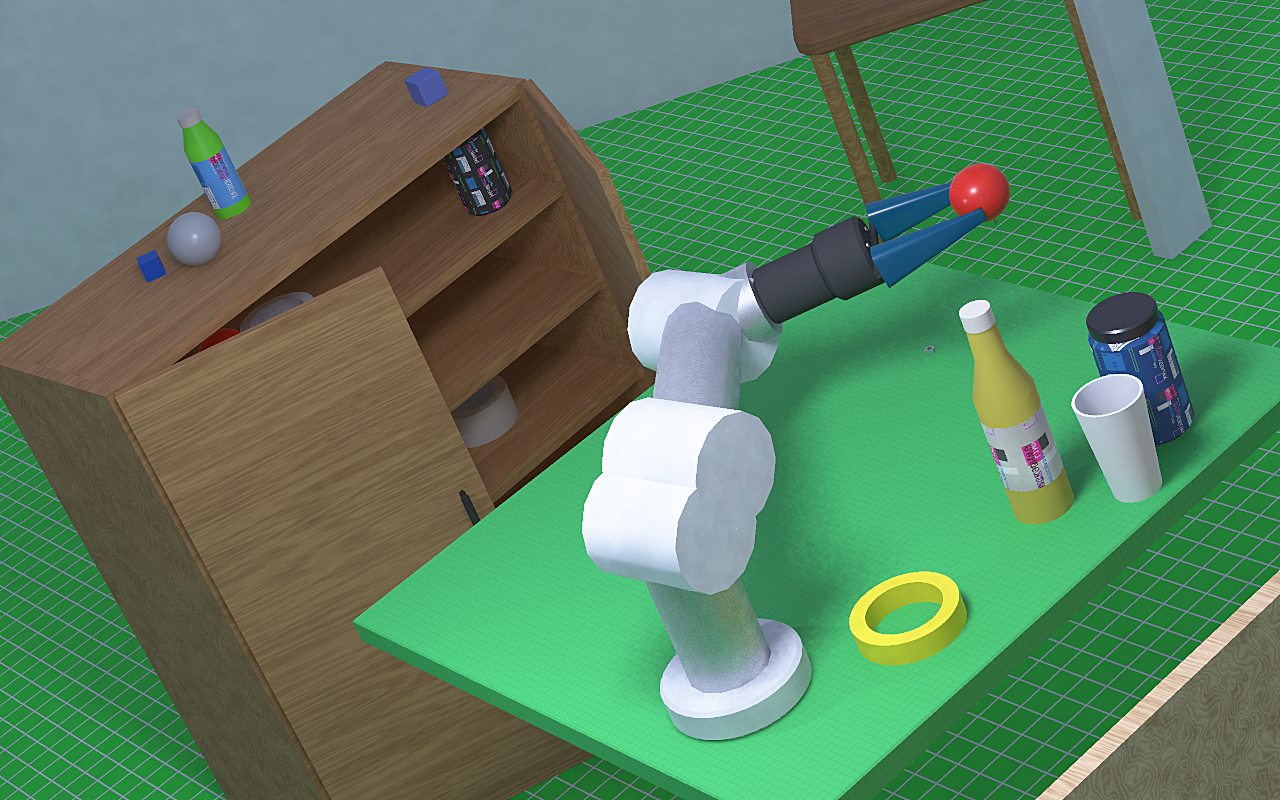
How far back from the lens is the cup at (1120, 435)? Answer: Approx. 273 cm
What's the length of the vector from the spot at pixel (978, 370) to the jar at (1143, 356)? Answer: Approx. 17 cm
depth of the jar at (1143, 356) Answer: Approx. 278 cm
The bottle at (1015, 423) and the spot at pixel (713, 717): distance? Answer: Approx. 40 cm
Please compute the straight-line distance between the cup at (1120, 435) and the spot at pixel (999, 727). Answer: Approx. 96 cm
